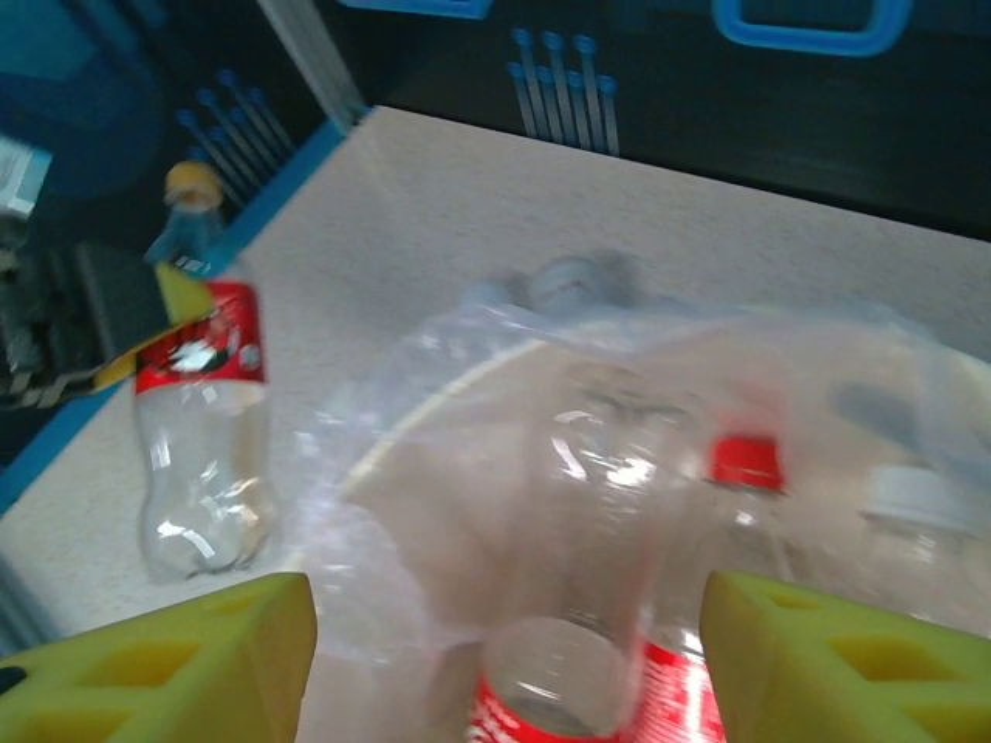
On which side of the bottle at x=208, y=514, left or right as the camera sees it, should a brace go so it doesn't tip when the gripper pulls it sideways?
=> right
If this photo were cropped to just its right half, would most of the bottle at x=208, y=514 survive the crop?
=> no
Flicking between left and right images of a stereo camera here, which would appear to jump more: the bottle at x=208, y=514 or the white cap at x=909, y=494?
=> the white cap
